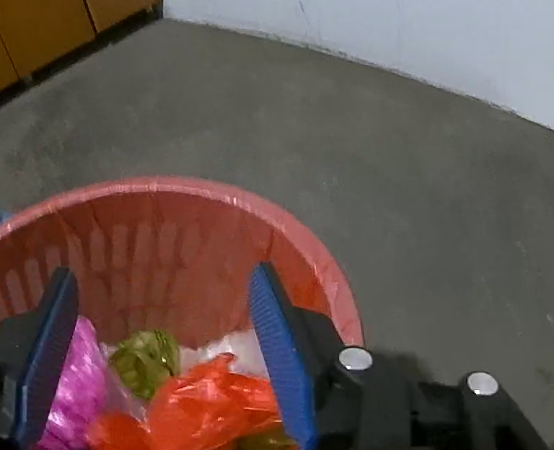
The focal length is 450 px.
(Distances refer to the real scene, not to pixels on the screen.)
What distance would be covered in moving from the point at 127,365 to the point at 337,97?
42.85 inches

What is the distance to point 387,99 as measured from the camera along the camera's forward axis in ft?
4.00

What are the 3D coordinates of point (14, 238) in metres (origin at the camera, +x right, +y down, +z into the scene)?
(-0.190, 0.014, 0.285)

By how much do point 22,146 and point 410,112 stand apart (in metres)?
1.22

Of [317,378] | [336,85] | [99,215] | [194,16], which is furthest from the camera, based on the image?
[194,16]

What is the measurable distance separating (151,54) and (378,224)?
1.20 metres

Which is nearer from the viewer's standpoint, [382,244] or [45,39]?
[382,244]

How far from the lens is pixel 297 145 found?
3.682 feet

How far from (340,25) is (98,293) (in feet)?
4.07

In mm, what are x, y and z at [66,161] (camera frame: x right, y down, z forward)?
(-612, -181, 1185)

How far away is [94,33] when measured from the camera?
161.9cm

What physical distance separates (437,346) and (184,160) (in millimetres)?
770

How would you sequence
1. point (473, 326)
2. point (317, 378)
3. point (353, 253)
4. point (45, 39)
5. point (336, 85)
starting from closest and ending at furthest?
point (317, 378) < point (473, 326) < point (353, 253) < point (336, 85) < point (45, 39)

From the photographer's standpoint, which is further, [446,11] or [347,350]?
[446,11]

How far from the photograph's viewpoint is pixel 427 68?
1.22 metres

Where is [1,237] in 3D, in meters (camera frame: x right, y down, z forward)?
(-0.196, 0.014, 0.277)

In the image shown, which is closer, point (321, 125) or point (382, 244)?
point (382, 244)

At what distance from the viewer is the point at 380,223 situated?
914 millimetres

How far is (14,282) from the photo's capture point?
0.965 feet

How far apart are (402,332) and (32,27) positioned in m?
1.61

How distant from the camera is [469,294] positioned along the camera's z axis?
0.77 meters

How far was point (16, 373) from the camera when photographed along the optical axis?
0.222 ft

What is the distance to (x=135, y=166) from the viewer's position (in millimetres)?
1138
